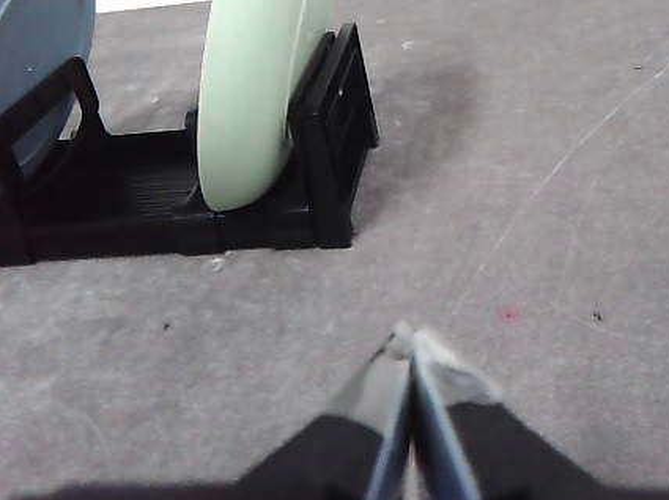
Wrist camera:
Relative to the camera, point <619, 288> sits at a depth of 29.9 cm.
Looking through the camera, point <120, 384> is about 32.0 cm away.
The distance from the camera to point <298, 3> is 29.7 cm.
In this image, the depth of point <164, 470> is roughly 27.7 cm.
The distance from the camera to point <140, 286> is 37.5 cm.
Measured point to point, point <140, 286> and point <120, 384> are 6.8 cm apart.
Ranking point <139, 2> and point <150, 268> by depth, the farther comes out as point <139, 2>.
